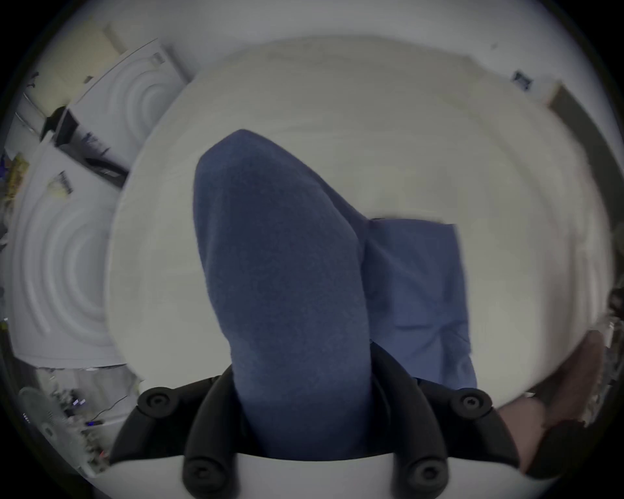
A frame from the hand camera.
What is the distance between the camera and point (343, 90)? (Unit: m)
0.231m

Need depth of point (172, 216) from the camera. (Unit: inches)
9.2in

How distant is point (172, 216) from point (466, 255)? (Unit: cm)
39.6cm

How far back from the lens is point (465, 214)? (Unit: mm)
159mm

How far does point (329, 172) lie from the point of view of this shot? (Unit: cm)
19.7cm

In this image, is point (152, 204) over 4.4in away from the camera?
yep

